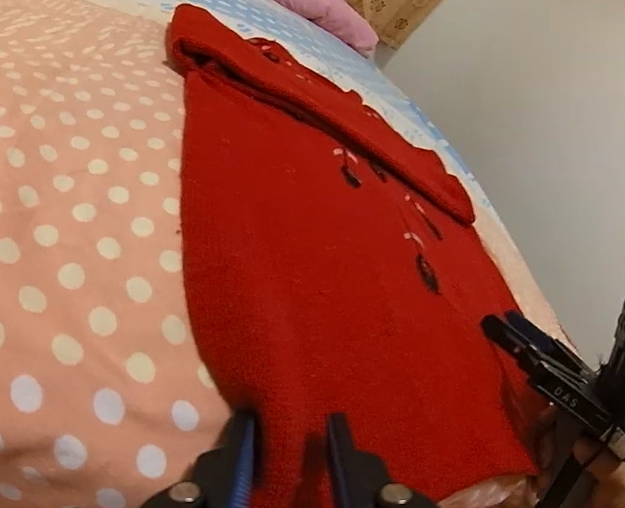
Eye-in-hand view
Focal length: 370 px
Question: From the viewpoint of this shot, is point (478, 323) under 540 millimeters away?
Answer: Yes

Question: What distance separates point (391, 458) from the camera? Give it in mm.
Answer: Approx. 126 millimeters

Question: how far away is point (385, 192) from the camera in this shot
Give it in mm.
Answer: Approx. 301 millimeters

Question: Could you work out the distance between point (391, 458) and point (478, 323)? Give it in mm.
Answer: Approx. 170 millimeters

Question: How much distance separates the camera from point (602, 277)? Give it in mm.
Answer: Approx. 1084 millimeters

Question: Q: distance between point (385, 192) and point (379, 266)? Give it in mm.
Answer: Approx. 110 millimeters

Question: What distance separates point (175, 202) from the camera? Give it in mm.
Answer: Approx. 148 millimeters

